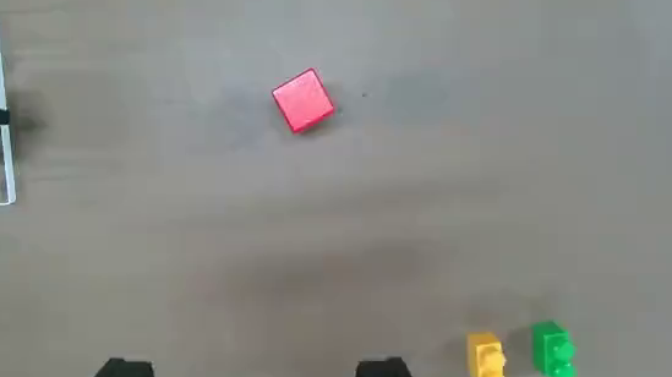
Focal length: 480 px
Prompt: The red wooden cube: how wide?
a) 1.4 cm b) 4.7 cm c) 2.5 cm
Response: b

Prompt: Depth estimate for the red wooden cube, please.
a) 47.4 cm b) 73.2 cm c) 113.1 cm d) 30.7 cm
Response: a

